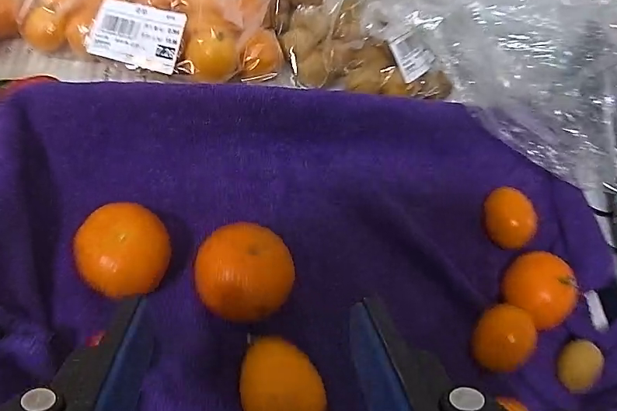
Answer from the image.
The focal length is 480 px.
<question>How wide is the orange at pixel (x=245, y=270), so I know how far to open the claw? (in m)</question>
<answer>Just about 0.042 meters.</answer>
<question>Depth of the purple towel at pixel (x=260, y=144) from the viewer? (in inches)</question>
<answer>That's 10.0 inches.</answer>
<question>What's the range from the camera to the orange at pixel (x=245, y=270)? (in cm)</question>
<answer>It's about 18.9 centimeters away.</answer>
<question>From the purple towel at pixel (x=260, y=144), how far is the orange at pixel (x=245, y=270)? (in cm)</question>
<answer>Straight line: 8.6 centimeters.</answer>
